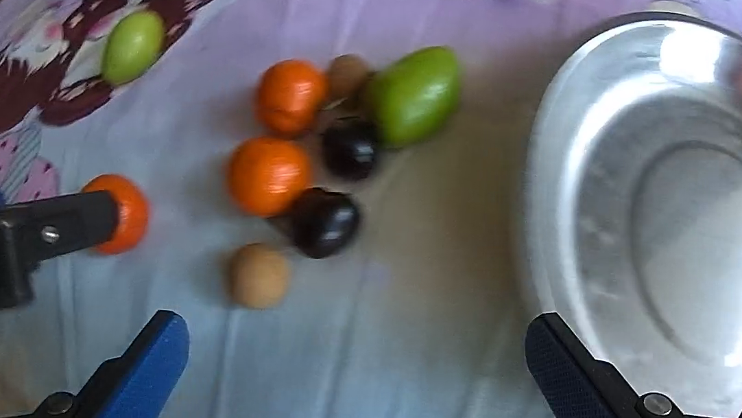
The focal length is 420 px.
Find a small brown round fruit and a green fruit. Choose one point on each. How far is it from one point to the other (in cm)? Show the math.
Small brown round fruit: at (260, 273), depth: about 16.2 cm
Green fruit: at (412, 97), depth: about 17.9 cm
Offset in the image plane: about 9.6 cm
Depth offset = 17.9 - 16.2 = 1.7 cm
Total distance = sqrt(offset in the image plane^2 + depth offset^2) = sqrt(9.6^2 + 1.7^2) = 9.7 cm
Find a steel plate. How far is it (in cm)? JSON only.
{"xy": [694, 227], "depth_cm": 15.0}
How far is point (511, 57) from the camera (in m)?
0.205
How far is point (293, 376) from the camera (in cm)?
15.2
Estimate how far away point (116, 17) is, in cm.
29.6
